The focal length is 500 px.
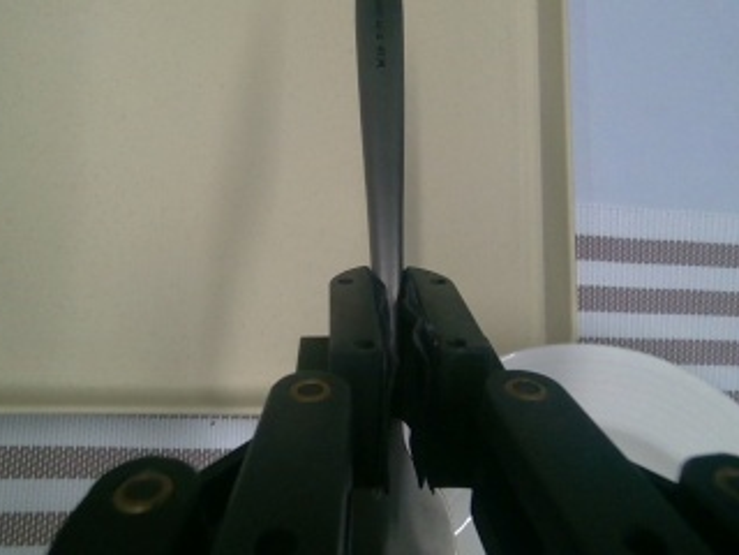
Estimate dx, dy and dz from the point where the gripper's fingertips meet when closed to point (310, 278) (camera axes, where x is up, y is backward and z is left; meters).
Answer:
(0.006, -0.089, 0.027)

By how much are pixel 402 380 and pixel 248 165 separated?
140 millimetres

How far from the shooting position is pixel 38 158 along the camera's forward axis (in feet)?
0.60

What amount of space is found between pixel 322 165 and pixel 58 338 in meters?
0.12

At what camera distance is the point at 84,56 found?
0.19 m

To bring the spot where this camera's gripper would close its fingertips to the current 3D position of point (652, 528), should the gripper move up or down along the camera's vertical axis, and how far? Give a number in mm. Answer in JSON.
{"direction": "down", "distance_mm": 17}

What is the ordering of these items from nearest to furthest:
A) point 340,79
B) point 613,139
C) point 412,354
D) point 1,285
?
point 412,354
point 1,285
point 340,79
point 613,139

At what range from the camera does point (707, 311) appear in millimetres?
243

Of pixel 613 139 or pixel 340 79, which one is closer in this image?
pixel 340 79

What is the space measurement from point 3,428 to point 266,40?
18.0 centimetres

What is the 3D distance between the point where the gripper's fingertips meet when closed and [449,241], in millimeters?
110

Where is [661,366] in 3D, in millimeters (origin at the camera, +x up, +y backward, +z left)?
(-34, -195, -110)

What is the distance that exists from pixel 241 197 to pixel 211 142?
2.5cm

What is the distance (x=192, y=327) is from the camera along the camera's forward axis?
0.19 metres

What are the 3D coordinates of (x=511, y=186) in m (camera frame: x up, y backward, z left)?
(0.040, -0.225, -0.062)

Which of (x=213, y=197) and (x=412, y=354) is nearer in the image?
(x=412, y=354)

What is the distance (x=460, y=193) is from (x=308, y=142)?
2.70 inches

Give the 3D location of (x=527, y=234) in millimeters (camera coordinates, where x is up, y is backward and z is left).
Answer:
(19, -224, -69)

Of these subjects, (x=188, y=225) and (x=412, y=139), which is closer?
(x=188, y=225)

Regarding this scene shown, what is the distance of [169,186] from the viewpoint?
7.60 inches

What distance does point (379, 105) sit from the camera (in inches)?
4.38

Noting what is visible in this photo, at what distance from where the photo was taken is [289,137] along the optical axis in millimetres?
206

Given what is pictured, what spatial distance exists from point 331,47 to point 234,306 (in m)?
0.12

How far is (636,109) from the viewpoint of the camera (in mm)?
246

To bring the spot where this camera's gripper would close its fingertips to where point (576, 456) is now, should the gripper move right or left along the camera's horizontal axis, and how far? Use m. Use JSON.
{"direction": "right", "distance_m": 0.021}

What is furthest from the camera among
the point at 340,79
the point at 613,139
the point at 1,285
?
the point at 613,139

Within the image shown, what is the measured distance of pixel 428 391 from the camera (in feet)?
0.26
